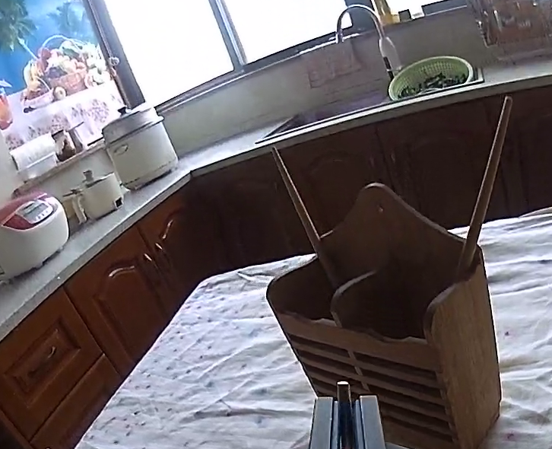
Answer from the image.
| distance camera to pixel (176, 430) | 45 centimeters |
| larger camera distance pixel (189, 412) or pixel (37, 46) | pixel (37, 46) |
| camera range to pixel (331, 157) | 151 centimeters |
